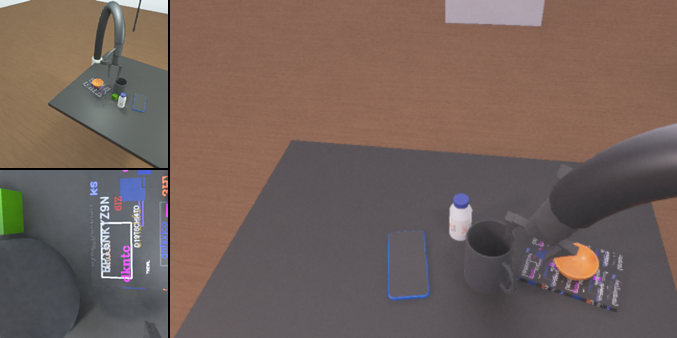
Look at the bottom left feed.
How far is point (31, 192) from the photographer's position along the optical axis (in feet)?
0.75

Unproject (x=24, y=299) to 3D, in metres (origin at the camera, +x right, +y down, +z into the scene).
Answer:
(-0.028, 0.022, 0.151)

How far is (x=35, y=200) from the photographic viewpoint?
23.0 cm

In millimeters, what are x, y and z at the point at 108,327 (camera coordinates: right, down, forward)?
(17, 52, 226)

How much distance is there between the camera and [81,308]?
0.23 metres

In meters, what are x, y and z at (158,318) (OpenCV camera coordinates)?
(0.050, 0.043, 0.217)

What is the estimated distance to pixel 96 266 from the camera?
0.21 meters

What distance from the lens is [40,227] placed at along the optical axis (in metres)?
0.23

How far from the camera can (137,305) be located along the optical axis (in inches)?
8.64

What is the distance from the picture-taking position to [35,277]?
0.566 feet

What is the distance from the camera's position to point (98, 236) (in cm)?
20.9

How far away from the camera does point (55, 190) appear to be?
8.86 inches
